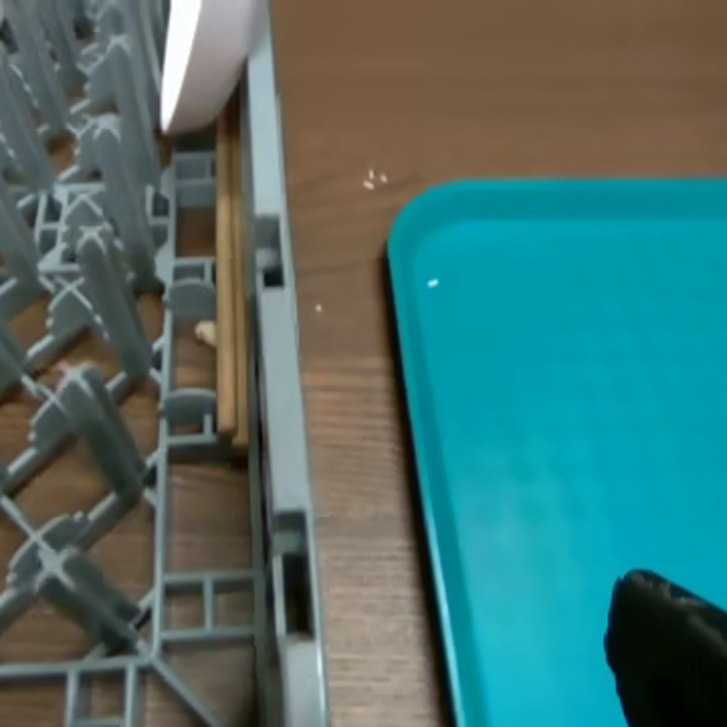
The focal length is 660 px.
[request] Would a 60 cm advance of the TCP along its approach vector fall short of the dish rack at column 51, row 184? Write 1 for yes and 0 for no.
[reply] 0
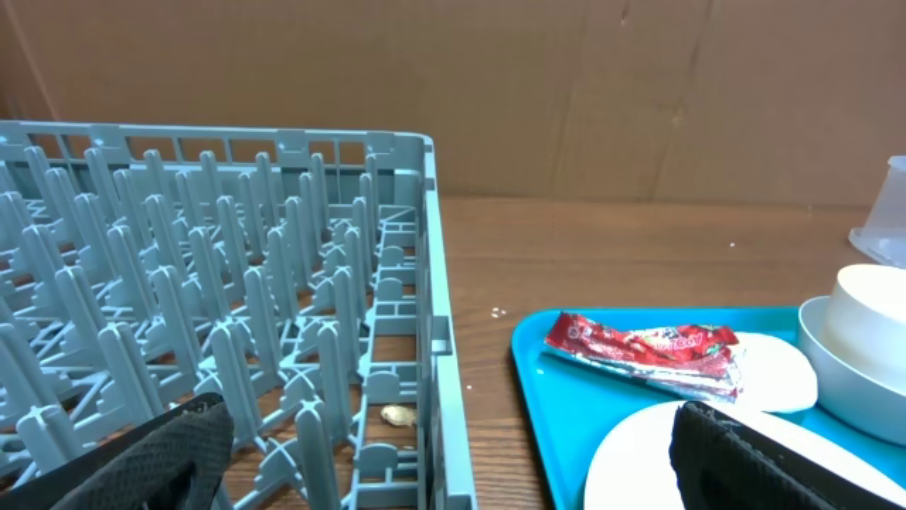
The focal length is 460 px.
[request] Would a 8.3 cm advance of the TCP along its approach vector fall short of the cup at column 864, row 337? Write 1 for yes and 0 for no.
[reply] 1
